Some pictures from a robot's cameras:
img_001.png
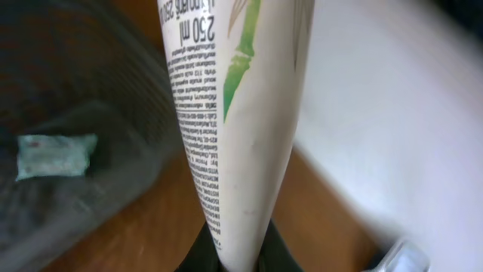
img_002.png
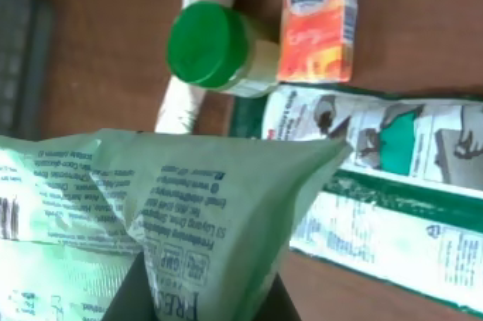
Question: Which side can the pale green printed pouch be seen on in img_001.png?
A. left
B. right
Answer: A

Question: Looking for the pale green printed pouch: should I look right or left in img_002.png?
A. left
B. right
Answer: A

